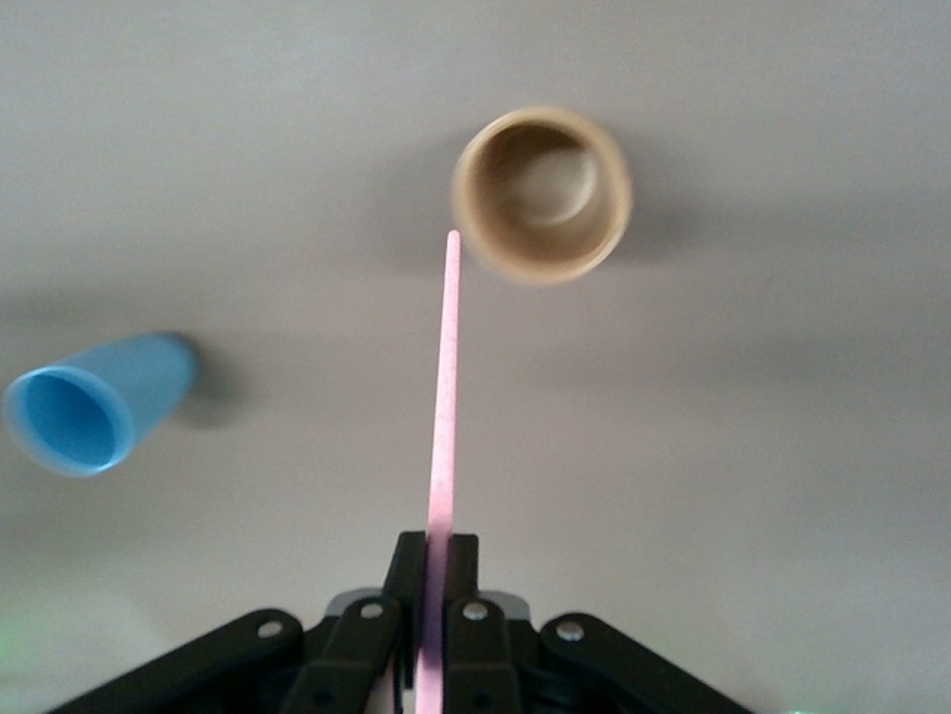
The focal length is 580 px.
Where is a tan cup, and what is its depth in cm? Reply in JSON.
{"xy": [543, 192], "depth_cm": 37.6}
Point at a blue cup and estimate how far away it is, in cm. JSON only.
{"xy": [78, 412], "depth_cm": 41.6}
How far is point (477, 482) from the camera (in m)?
0.49
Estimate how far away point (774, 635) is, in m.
0.52
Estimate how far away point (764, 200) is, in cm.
37.6
